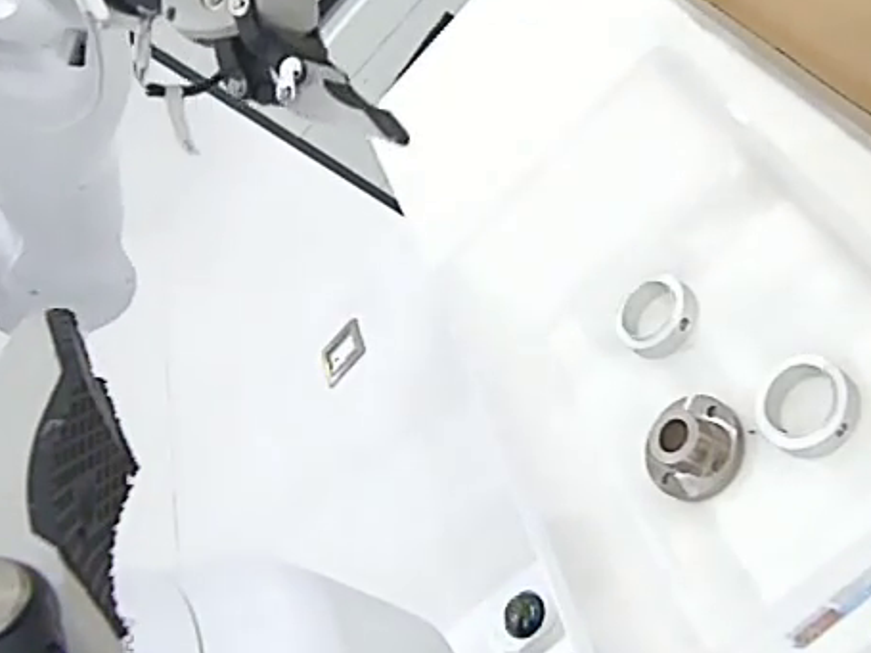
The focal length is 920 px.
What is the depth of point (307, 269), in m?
2.449
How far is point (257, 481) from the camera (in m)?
2.160
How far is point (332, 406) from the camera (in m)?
2.069
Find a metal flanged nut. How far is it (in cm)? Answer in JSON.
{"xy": [697, 443], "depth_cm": 46.1}
